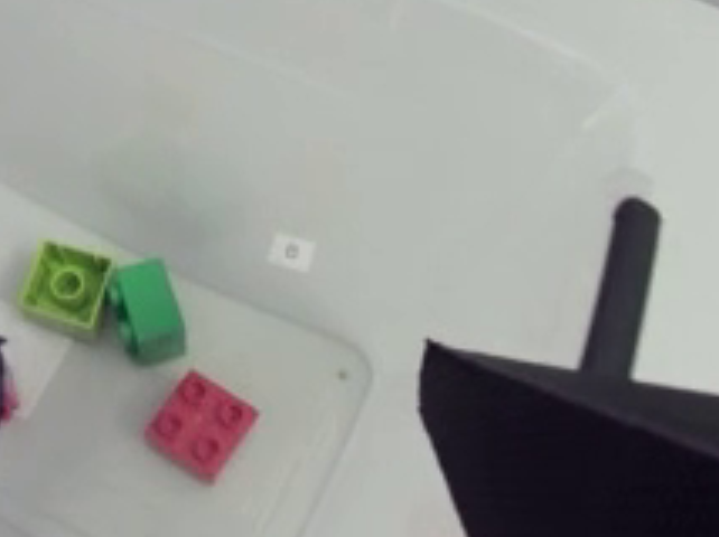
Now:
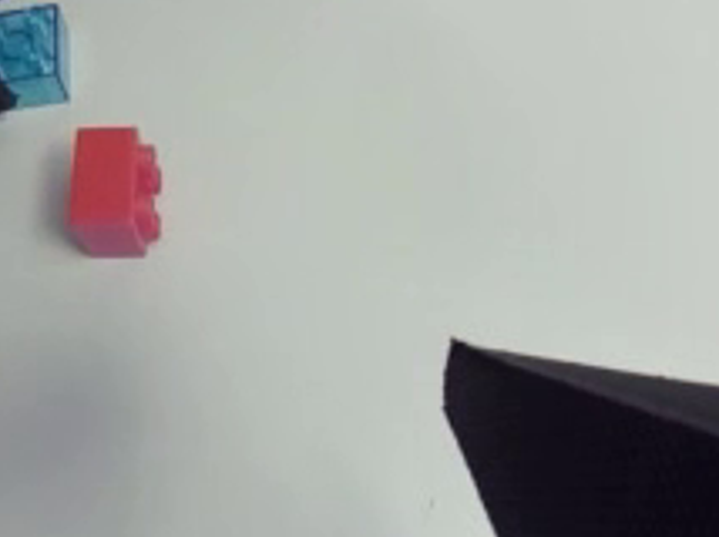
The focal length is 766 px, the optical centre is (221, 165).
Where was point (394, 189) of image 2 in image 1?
out of view
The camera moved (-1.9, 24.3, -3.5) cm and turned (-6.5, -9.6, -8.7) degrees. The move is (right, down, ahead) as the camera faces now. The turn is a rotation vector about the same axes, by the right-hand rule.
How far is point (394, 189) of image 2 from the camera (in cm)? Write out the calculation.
Match in image 1: out of view, so can't triangulate
Depth ≈ 25.2 cm
